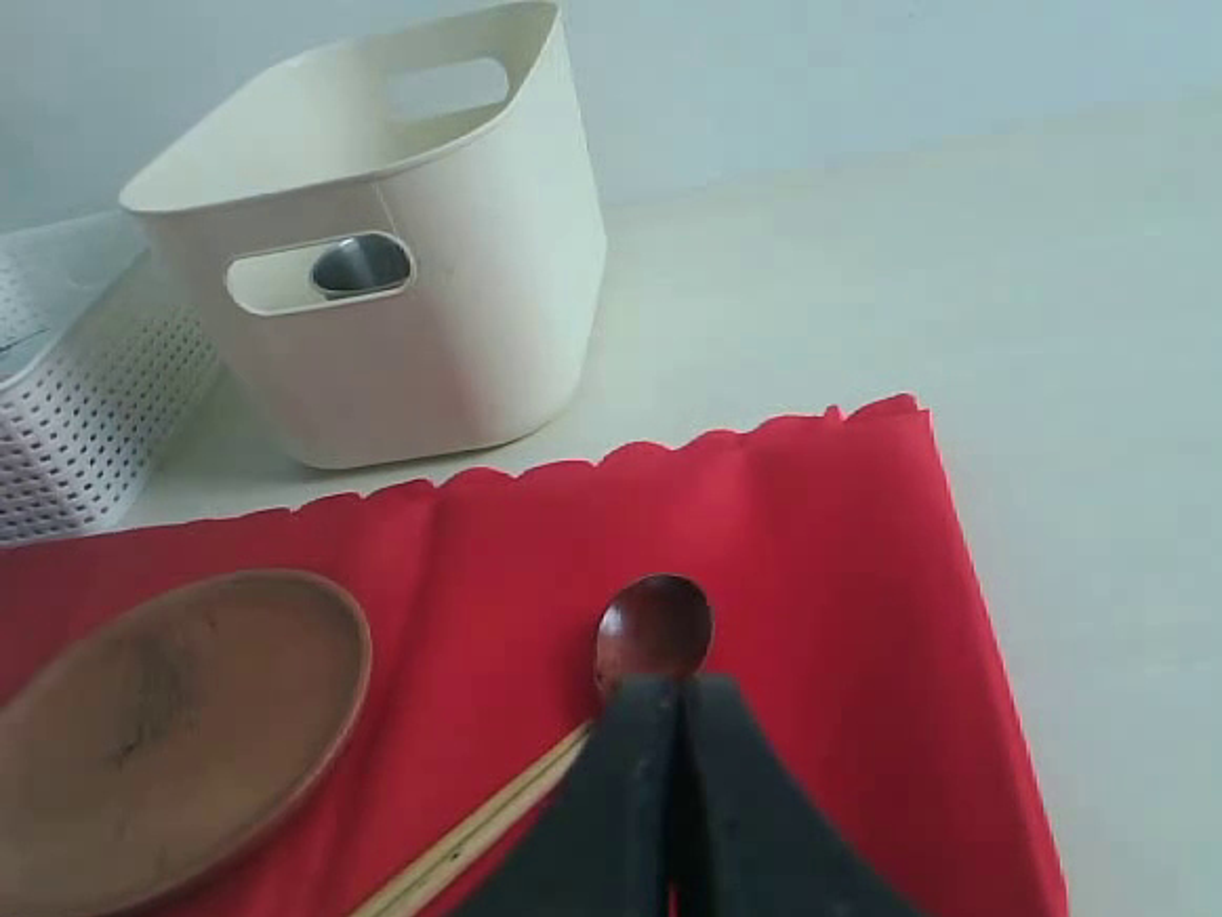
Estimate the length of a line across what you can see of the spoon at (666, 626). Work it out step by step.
Real size ≈ 4.1 cm
Opposite edges: (596, 645), (712, 614)
Size in the image = √((712 - 596)² + (645 - 614)²) = 120 px
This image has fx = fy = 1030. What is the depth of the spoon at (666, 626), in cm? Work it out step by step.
Distance = focal length × real size / size in the image = 1030 × 4.1 / 120 = 35.2 cm
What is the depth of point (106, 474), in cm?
51.1
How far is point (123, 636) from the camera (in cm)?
41.4
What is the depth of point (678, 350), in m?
0.523
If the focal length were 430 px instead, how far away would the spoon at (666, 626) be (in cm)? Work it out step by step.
Distance = focal length × real size / size in the image = 430 × 4.1 / 120 = 14.7 cm
